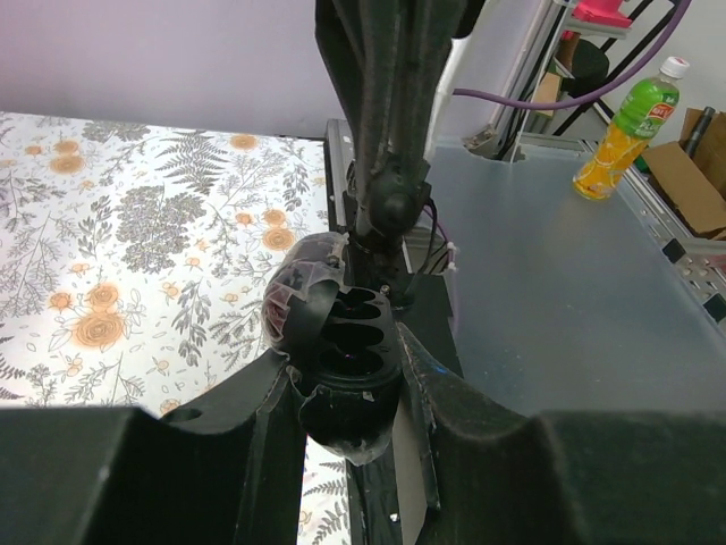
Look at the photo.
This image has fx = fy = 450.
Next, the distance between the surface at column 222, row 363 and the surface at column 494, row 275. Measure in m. roughly 0.352m
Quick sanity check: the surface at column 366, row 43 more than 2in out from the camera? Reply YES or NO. YES
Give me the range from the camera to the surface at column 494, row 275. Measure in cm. roughly 57.7cm
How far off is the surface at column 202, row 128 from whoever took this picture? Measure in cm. roughly 73.1cm
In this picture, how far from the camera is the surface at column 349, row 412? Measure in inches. roughly 3.7in
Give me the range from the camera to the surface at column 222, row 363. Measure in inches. roughly 16.9in
